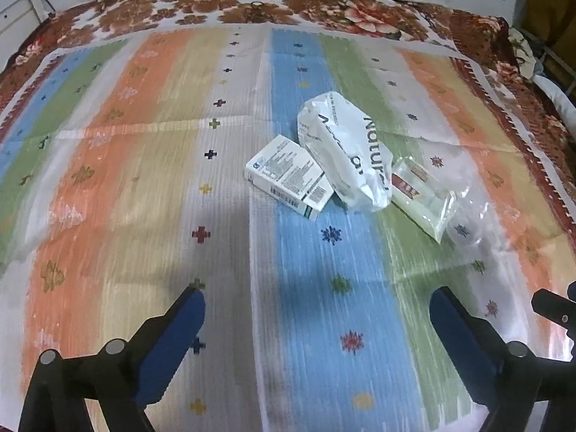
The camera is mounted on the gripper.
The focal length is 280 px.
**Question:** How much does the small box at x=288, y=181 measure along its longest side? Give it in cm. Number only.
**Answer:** 10.1

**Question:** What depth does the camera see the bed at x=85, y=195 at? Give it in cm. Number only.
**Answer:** 27.1

